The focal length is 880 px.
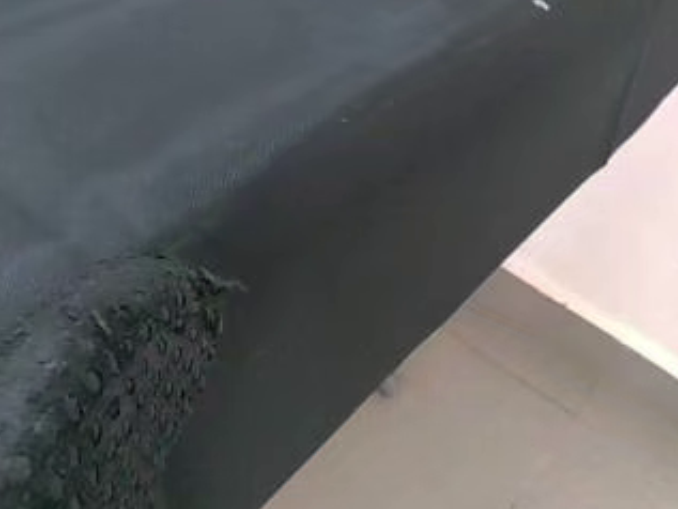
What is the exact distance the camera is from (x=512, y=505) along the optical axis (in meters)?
0.90

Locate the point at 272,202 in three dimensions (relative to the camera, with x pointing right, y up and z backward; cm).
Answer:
(-1.4, 1.2, -19.4)

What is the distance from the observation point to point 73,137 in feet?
0.62

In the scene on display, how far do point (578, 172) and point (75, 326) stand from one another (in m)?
0.29

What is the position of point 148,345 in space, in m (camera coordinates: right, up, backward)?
(-0.017, -0.008, -0.082)

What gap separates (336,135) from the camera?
0.21 m

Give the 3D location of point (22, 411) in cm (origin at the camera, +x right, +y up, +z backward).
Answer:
(-2.3, -1.1, -6.5)

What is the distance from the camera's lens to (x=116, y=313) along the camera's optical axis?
7.9cm

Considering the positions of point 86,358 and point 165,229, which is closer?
point 86,358

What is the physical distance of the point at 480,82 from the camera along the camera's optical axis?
0.798 ft

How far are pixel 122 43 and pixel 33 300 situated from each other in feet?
0.27

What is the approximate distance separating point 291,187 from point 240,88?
0.096 ft

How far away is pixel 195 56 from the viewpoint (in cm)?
21.4

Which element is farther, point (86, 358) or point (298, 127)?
point (298, 127)

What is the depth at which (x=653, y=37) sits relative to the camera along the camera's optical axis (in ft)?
1.11

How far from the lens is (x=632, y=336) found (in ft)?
3.37

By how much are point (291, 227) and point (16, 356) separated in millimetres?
130

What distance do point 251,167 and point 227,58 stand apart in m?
0.04

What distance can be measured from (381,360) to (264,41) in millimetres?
103

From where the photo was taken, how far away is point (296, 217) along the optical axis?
0.655ft
